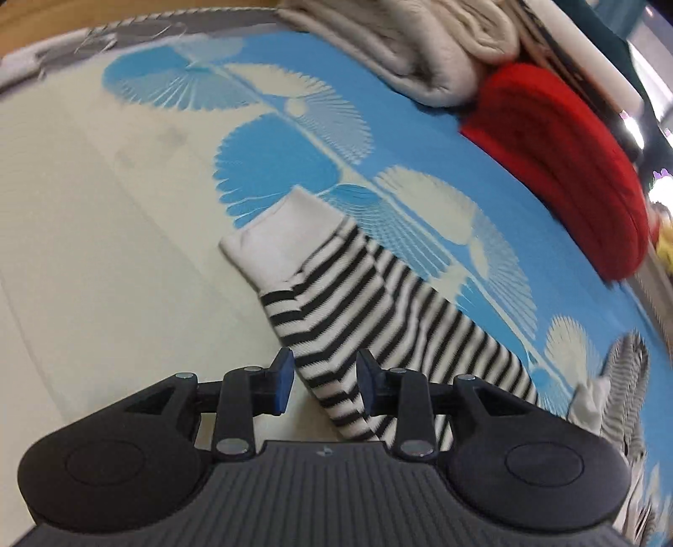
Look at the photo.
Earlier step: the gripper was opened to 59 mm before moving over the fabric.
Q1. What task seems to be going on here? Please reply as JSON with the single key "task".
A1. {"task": "handling or folding a striped garment"}

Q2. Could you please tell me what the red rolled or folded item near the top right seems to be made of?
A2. It seems to be made of soft fabric.

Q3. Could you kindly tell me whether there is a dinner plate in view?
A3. No, there isn't.

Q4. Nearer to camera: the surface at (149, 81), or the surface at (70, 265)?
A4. the surface at (70, 265)

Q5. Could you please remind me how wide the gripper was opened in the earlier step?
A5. 59 mm

